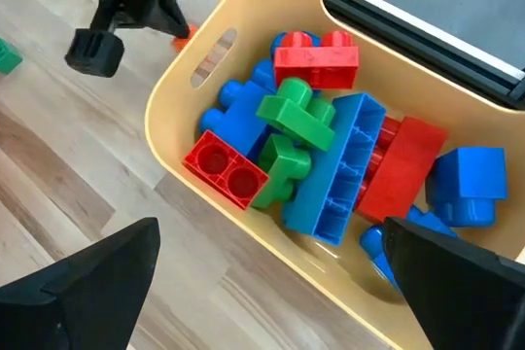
If objects are stored in an array ordered by image column, with index 0 at the left, which gets index 0: the blue block at pixel (317, 214) or the blue brick at pixel (236, 125)? the blue brick
To push the blue block at pixel (317, 214) toward the blue brick at pixel (236, 125), which side of the blue block at pixel (317, 214) does my hand go on, right or left, from the camera's view? right
Printing this photo line by line beginning at the top, would the blue block at pixel (317, 214) start printing later than the blue brick at pixel (236, 125)? yes
If the photo were read like a map with north at the top, which of the blue block at pixel (317, 214) or the blue brick at pixel (236, 125) would be further south? the blue block
